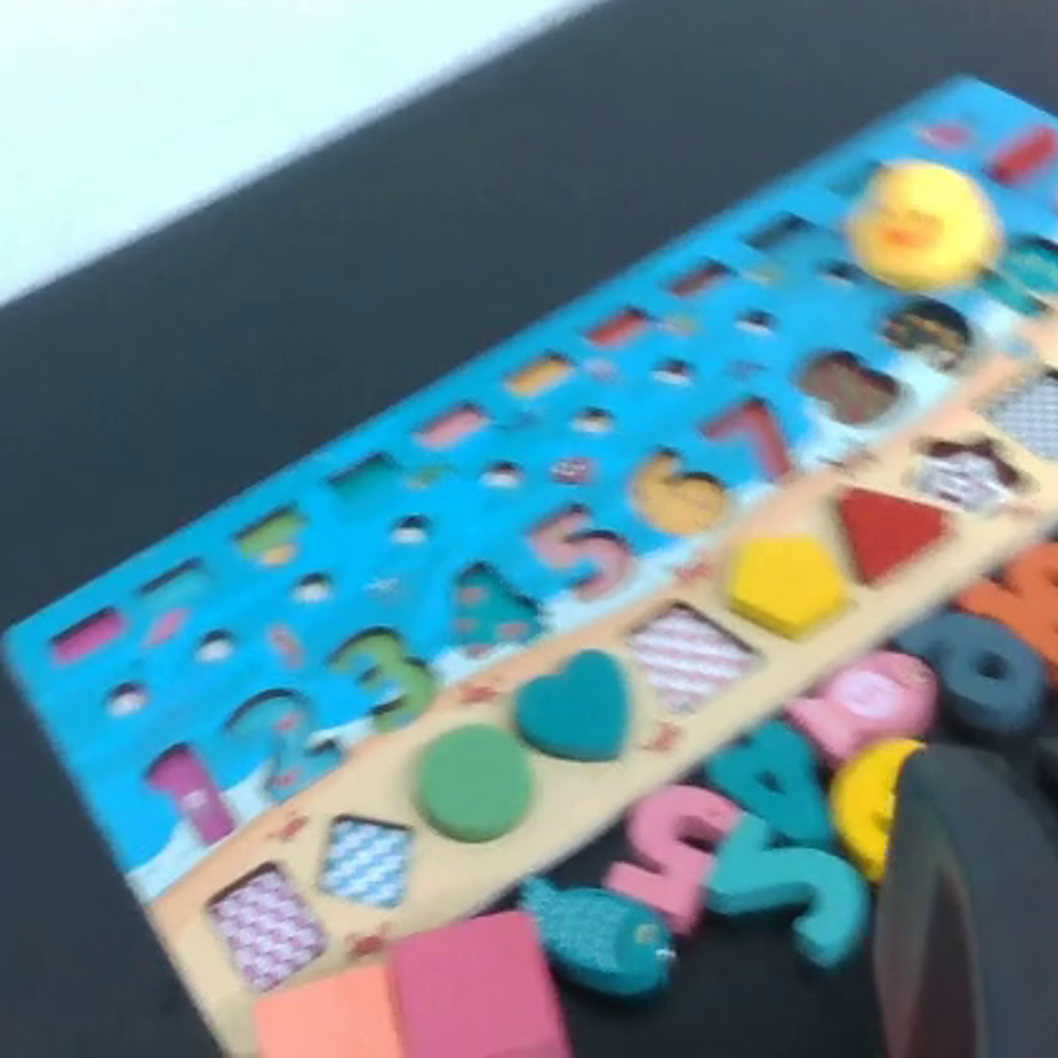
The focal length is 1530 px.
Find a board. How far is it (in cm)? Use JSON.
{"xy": [117, 602], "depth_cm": 52.6}
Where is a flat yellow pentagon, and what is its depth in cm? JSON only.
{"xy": [786, 584], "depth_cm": 47.2}
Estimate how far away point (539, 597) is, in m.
0.494
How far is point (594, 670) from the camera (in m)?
0.465
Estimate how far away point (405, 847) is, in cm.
44.3
